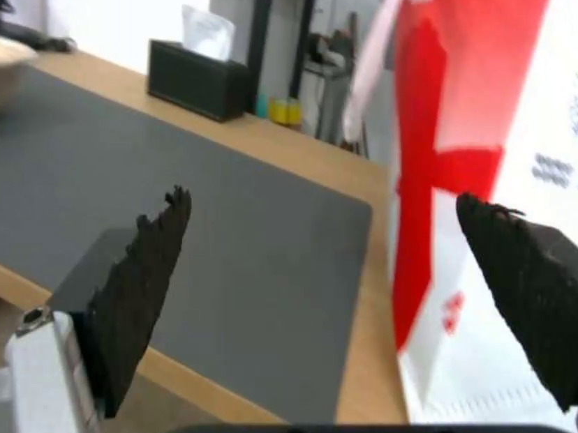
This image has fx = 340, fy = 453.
Quick one: the point at <565, 389> nearer the lens than the point at <315, 226>? Yes or no? yes
camera to the point at <199, 176> distance pls 49.3 cm
Estimate the distance from the camera to the point at <371, 401>. 25.9 cm
Need to know if the point at <7, 269> is further from the camera than the point at <558, 295>. Yes or no? yes
